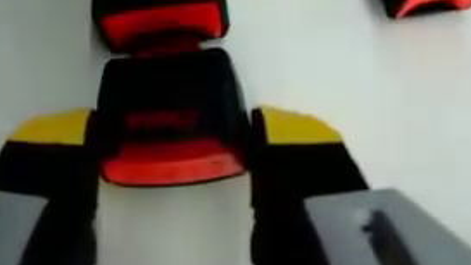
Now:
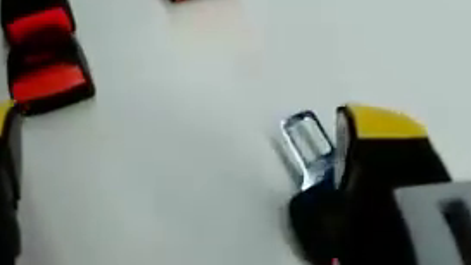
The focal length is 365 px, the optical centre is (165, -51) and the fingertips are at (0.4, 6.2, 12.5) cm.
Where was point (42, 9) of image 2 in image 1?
[169, 7]
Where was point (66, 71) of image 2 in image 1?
[210, 157]
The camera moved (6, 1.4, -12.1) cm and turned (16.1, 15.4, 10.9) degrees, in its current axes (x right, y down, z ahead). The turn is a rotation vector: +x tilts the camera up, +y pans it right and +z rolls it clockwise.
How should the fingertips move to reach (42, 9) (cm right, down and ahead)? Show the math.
In image 1: (169, 7)
Lens distortion: small
With the camera's turn undone = (169, 7) rotated by (-16.1, -15.4, -10.9) degrees = (88, 132)
Disparity in y = 132 - 9 = 123 px
Pixels from centre = 132 - (-51) = 183 px
Depth = (focal length * move down - pixels from centre * move ahead) / disparity = (365 * 1.4 - 183 * (-12.1)) / 123 = (511 - (-2214.3)) / 123 = 2725.3 / 123 = 22.2 cm
Right of the camera: about -7.8 cm
Down from the camera: about 3.8 cm
From the fingertips = (right, down, depth) - fingertips = (-7.8, 3.8, 22.2) - (0.4, 6.2, 12.5) = (-8.2, -2.4, 9.7) cm
Between the fingers? no
